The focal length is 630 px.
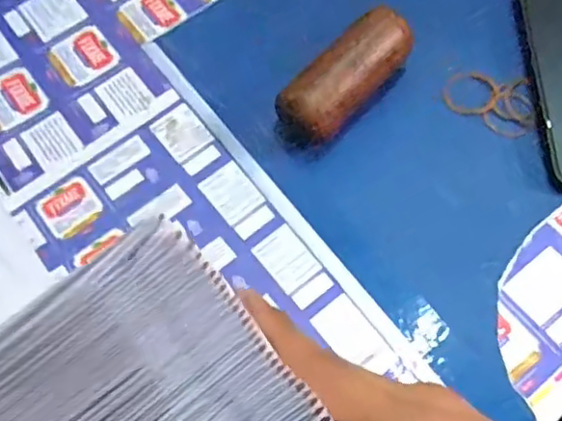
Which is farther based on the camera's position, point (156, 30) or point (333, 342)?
point (156, 30)

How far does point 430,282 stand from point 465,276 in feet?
0.069

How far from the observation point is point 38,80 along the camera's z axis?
45.9cm

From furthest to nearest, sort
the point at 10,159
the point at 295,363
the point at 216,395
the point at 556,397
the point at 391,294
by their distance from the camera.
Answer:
the point at 10,159, the point at 391,294, the point at 556,397, the point at 295,363, the point at 216,395

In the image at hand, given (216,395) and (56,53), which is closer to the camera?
(216,395)

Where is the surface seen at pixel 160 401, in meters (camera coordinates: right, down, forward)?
(-0.032, 0.051, 0.170)

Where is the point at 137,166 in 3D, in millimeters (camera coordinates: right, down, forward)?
(-95, -29, 426)

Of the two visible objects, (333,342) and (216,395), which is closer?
(216,395)

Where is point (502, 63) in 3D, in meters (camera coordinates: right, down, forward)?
(0.152, -0.101, 0.424)

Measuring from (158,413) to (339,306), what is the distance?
21.5 cm

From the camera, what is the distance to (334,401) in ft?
0.728

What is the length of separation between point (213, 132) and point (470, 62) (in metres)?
0.182

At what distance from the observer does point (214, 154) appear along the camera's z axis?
1.385 feet

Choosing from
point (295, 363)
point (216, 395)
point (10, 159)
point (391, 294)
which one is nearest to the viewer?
point (216, 395)

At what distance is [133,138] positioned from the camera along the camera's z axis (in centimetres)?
43.5

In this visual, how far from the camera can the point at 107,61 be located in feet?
1.517

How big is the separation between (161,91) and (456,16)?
0.709 ft

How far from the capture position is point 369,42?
39.6cm

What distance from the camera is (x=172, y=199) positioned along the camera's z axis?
411 mm

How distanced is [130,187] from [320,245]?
131 millimetres

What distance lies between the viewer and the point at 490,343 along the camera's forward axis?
0.354m

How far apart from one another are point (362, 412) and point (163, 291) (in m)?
0.086

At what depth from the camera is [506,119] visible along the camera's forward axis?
0.411m
